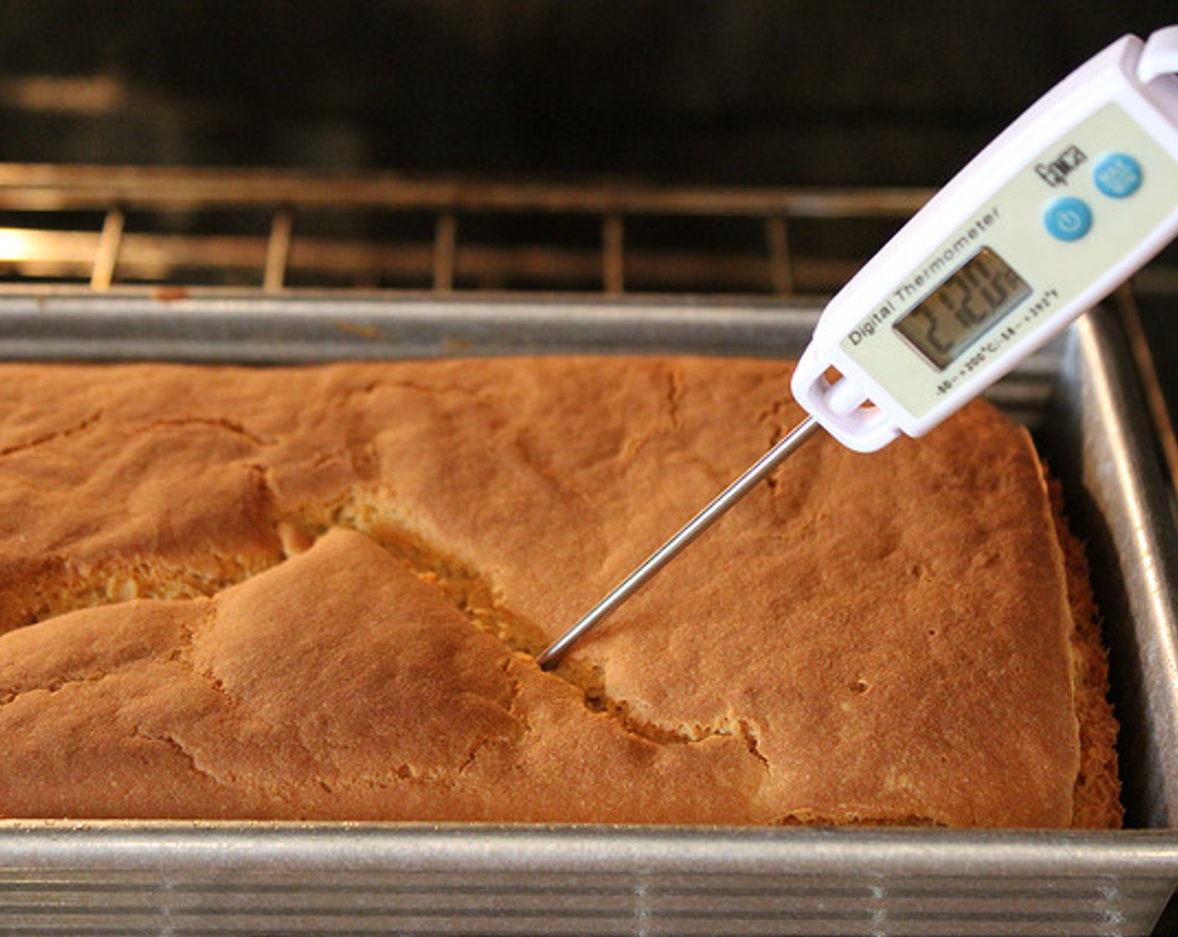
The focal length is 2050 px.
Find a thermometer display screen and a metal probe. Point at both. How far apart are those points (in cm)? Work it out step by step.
Thermometer display screen: pixel (964, 308), depth ~ 33.7 cm
Metal probe: pixel (680, 541), depth ~ 38.9 cm
Gap in the image plane ~ 6.0 cm
Depth gap = 38.9 - 33.7 = 5.2 cm
Straight-line distance = sqrt(gap in the image plane**2 + depth gap**2) = sqrt(6.0**2 + 5.2**2) = 7.9 cm
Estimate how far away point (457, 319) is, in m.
0.47
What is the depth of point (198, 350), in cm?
47.0
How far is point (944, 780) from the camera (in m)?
0.38
